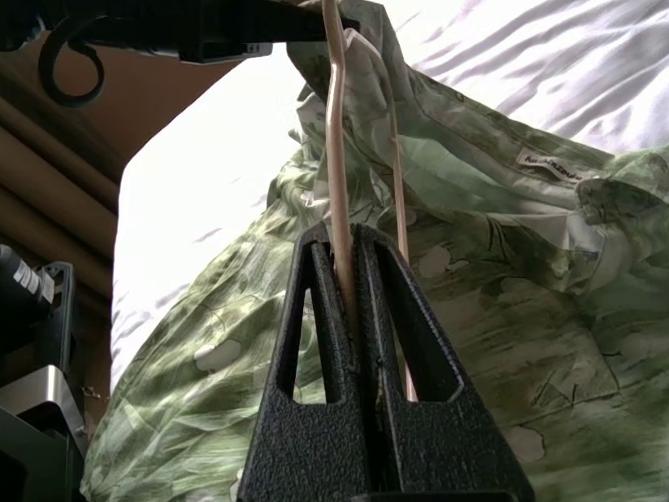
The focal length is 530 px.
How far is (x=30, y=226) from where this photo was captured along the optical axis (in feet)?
4.791

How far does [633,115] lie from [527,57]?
13.6 centimetres

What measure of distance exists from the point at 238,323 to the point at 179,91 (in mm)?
1279

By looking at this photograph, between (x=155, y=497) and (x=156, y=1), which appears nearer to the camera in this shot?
(x=156, y=1)

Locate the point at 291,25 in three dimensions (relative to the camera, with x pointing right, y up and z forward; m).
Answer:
(-0.027, 0.133, 0.305)

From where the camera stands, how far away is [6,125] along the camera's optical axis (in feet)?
4.474

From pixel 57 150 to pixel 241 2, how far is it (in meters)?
1.388

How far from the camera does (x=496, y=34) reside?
0.559 m

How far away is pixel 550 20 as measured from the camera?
0.520 m

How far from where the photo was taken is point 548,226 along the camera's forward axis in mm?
307

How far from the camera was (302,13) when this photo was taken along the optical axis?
0.989 feet

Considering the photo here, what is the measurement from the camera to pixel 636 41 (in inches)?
17.64

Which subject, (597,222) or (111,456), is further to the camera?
(111,456)

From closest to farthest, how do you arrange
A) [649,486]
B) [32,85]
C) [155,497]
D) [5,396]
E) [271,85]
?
[649,486]
[155,497]
[5,396]
[271,85]
[32,85]

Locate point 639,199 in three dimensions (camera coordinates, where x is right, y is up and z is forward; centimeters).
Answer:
(16.7, 2.8, 29.5)

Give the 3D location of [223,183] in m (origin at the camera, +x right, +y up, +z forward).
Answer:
(-0.148, 0.088, 0.672)

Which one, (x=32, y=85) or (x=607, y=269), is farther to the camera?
(x=32, y=85)

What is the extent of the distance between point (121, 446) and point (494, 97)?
477 millimetres

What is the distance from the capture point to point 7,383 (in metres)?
0.594

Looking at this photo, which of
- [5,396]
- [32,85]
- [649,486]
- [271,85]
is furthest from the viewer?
[32,85]

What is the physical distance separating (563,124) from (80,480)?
22.50 inches

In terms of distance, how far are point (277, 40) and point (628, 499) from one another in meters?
0.312

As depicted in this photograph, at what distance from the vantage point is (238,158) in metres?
0.684
